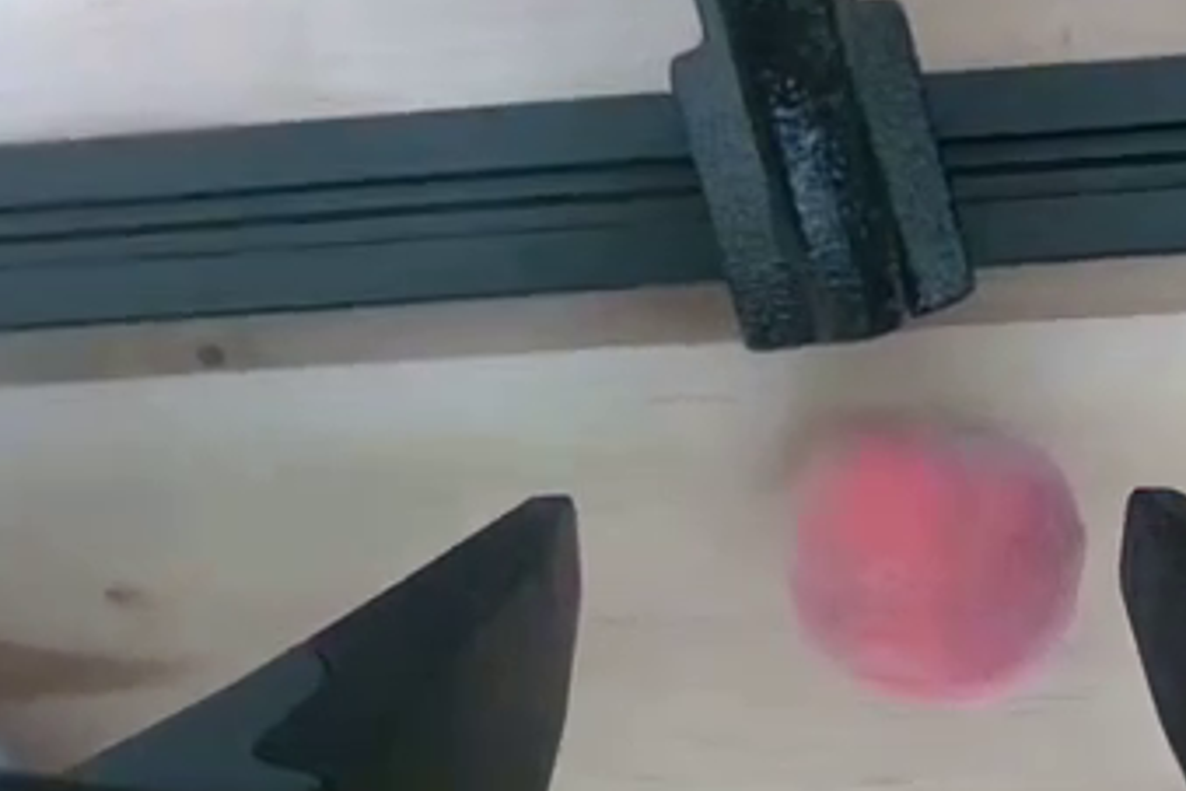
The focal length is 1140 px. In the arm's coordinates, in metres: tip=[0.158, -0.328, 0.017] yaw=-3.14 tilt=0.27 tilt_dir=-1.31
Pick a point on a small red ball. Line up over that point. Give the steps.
Small red ball: pixel (939, 523)
Where the gripper would land: (850, 472)
Error right in the image ≈ 0.011 m
Error up in the image ≈ -0.005 m
Image right, in the arm's axes = (cos(yaw), sin(yaw)) = (cos(-3.14), sin(-3.14)) = (-1.000, -0.002)
Image up, in the arm's axes = (-sin(yaw), cos(yaw)) = (0.002, -1.000)
Move = error right × image right + error up × image up = 0.011 × (-1.000, -0.002) + (-0.005) × (0.002, -1.000) = (-0.011, 0.005) m
Goal = tip + move = (0.158, -0.328) + (-0.011, 0.005) = (0.147, -0.323) m
Distance to move = √((-0.011)² + 0.005²) = 0.012 m
Already lined up (within 0.02 m)? 0.012 < 0.02, so yes
